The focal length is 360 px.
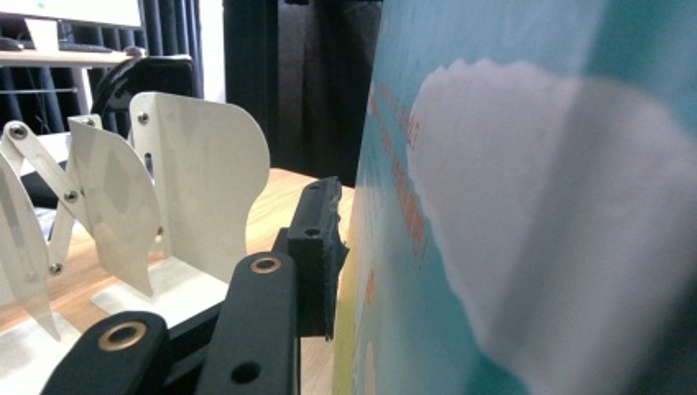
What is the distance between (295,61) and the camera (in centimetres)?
153.7

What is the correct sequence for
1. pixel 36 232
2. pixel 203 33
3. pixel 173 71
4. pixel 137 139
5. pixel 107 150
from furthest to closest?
pixel 203 33 > pixel 173 71 > pixel 137 139 > pixel 107 150 > pixel 36 232

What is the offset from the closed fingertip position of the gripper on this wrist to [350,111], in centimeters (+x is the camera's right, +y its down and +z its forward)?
(0.0, -37.2, 138.5)

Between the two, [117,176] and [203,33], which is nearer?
[117,176]

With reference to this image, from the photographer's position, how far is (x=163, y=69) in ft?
3.004

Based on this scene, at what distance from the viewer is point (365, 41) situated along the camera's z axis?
1.369 meters

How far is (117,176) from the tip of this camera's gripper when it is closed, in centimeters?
23.0

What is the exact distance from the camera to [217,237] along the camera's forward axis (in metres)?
0.332

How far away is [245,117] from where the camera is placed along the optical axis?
0.274 meters

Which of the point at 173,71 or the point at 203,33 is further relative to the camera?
the point at 203,33

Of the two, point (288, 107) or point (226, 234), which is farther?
point (288, 107)

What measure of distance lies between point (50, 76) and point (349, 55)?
1276 millimetres

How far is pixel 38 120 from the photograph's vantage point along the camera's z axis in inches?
59.20

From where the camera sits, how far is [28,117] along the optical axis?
1.485m

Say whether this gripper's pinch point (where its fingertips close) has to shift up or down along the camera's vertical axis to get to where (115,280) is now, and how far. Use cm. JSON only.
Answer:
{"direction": "down", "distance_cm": 7.1}

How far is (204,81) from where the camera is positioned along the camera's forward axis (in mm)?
2306

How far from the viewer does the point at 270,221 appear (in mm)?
479

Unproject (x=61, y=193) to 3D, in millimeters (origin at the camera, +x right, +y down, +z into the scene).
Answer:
(-228, -4, 281)

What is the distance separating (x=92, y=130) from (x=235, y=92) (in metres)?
1.313

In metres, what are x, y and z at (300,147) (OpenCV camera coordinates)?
(-0.228, -0.237, 1.672)

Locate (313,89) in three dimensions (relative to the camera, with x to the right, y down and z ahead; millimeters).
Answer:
(-156, -475, 1566)

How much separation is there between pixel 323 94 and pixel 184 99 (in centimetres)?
129.8

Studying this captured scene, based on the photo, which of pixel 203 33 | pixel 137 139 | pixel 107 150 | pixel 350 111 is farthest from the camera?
pixel 203 33

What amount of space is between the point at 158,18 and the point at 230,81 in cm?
78.1

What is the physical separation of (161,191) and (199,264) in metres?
0.081

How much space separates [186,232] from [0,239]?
14.2cm
